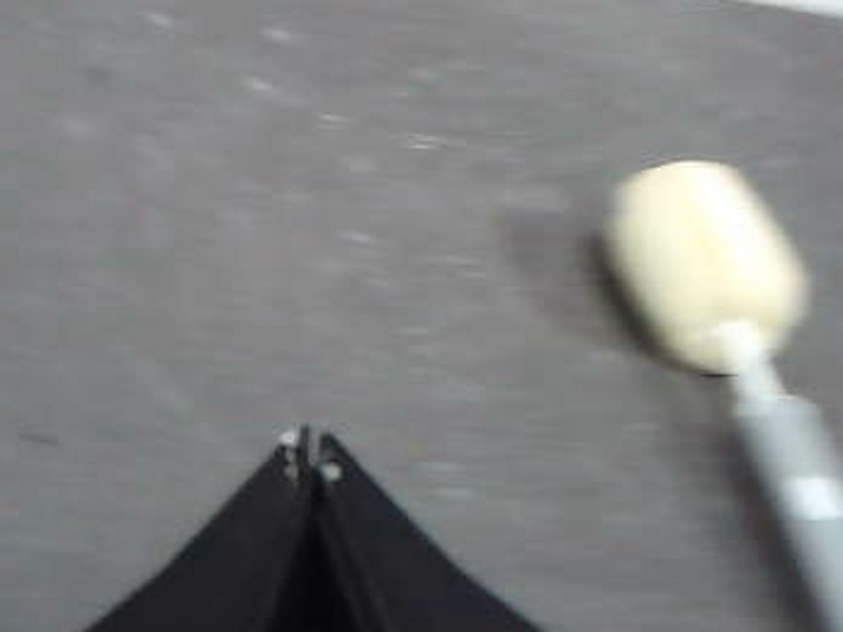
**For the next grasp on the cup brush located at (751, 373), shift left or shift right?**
Right.

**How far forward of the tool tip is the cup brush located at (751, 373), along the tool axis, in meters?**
0.215 meters.

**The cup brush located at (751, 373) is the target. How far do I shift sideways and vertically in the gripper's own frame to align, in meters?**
0.147 meters right, 0.096 meters down.

